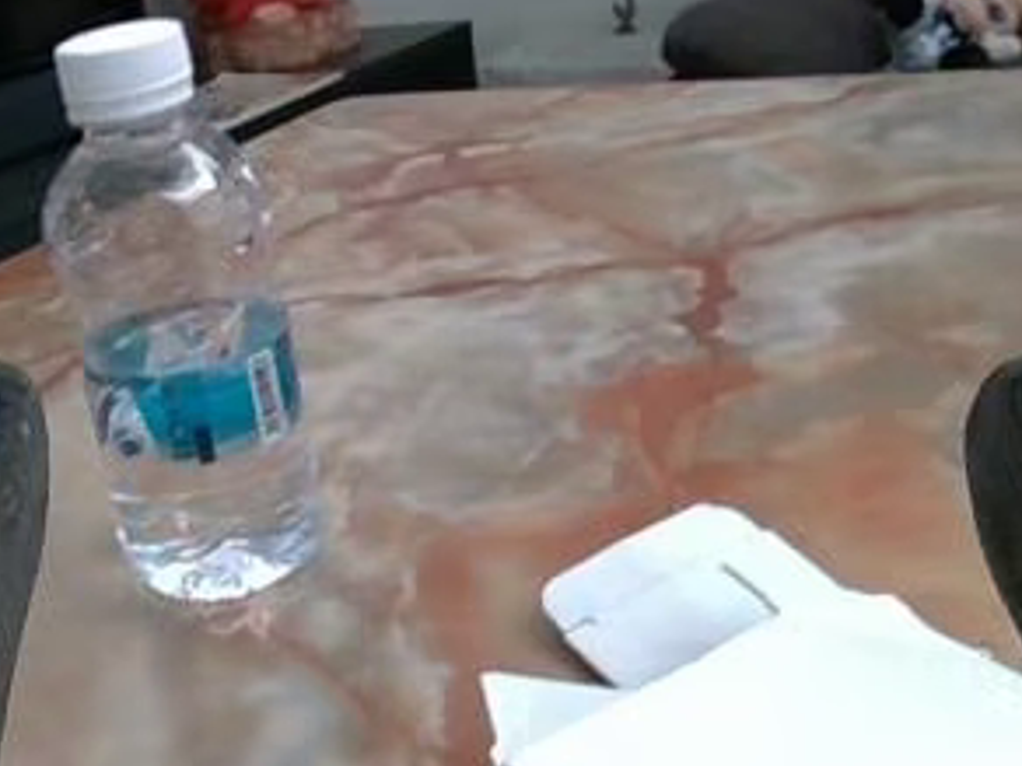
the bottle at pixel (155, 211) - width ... 4.4 cm.
